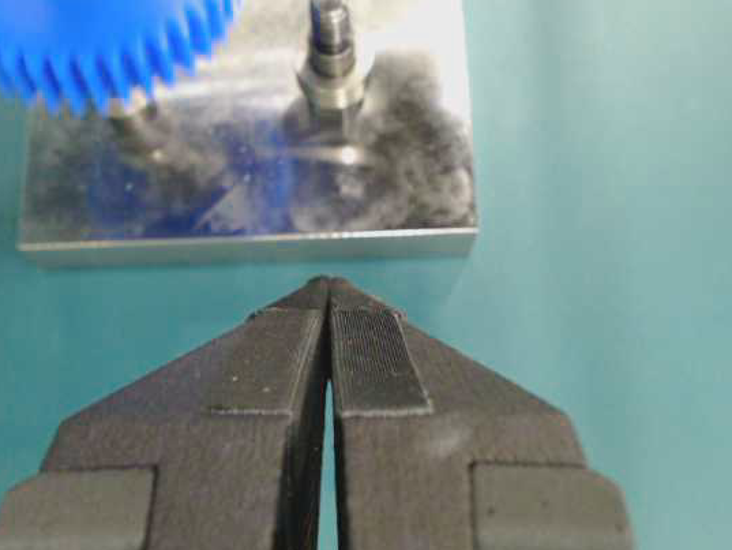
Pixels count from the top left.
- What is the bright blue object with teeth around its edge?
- a gear
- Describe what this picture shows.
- A dark gripper with its fingertips together points at a shiny metal plate that has upright metal posts and a blue gear above it, on a teal surface.
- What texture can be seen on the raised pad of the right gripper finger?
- It has fine parallel ridges running along it.
- Can you tell how far the shaft @ (333, 48) is from the camera in millimeters?
- 251 mm.
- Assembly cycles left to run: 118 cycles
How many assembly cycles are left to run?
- There are 118 cycles left to run.
- is the spot at pixel (614, 373) nearer to camera compared to the spot at pixel (211, 437)
(yes/no)
- No.
